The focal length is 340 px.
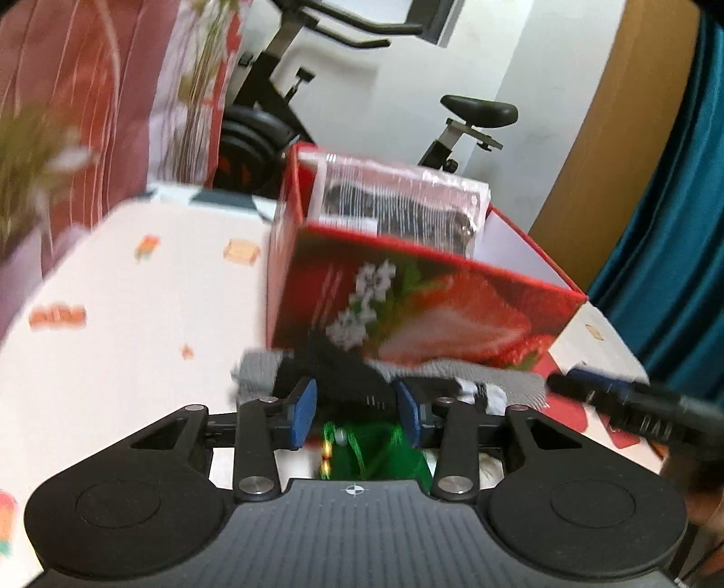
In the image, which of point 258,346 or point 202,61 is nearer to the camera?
point 258,346

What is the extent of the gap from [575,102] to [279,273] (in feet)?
3.286

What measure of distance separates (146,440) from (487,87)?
143.9 centimetres

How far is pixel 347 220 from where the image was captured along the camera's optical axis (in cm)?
37.0

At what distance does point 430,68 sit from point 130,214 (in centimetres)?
115.0

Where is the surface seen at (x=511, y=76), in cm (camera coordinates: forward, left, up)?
(99.9, -59.7, 90.3)

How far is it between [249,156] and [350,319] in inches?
30.75

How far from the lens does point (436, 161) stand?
925 millimetres

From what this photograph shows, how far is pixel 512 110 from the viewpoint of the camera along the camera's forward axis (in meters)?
0.747

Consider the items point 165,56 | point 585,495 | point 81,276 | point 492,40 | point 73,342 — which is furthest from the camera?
point 492,40

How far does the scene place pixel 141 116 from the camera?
330 mm

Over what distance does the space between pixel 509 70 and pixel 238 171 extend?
1.106 metres

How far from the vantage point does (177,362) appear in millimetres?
232

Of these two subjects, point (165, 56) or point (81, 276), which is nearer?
point (81, 276)

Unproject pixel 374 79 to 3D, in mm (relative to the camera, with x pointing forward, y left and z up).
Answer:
(1024, -60, 818)

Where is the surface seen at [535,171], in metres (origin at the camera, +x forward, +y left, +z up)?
(0.855, -0.528, 0.405)

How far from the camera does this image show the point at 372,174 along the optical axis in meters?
0.377

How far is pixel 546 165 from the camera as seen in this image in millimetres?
810

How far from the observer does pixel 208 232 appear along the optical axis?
0.383m

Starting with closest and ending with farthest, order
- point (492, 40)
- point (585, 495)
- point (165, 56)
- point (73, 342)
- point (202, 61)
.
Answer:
point (585, 495) → point (73, 342) → point (165, 56) → point (202, 61) → point (492, 40)

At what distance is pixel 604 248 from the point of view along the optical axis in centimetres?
81.5

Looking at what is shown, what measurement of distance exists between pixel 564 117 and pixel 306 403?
3.476 feet

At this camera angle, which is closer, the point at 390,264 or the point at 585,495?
the point at 585,495
